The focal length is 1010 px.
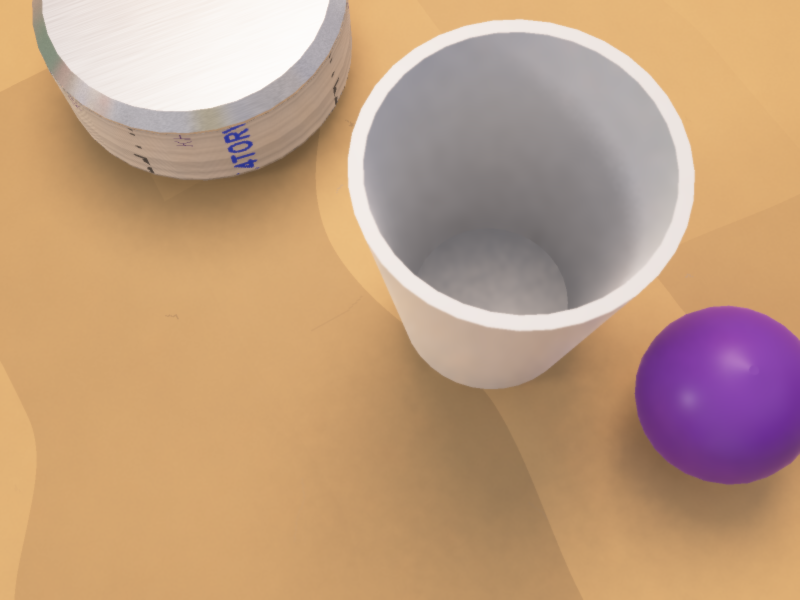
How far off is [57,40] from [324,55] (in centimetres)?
7.0

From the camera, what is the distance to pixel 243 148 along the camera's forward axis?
0.272 m

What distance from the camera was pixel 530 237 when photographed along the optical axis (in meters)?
0.276

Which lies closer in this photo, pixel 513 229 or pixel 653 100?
pixel 653 100

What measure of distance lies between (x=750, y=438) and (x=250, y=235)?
0.142 metres

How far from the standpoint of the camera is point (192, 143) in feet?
0.866

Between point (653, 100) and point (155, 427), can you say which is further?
point (155, 427)

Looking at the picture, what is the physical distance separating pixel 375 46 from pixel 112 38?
7.9cm

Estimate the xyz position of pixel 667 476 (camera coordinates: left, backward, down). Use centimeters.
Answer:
(-6.9, -25.9, 4.5)

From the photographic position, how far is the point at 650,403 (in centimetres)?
23.7

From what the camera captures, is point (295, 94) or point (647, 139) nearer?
point (647, 139)

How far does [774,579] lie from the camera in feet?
0.822

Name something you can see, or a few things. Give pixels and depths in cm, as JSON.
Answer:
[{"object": "ball", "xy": [722, 395], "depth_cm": 22.4}]

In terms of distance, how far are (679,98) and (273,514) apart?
0.166 m

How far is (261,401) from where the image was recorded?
0.875 ft

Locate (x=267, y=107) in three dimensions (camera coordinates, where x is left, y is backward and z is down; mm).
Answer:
(34, -261, -50)

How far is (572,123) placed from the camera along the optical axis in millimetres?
229

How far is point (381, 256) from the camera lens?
0.192 meters
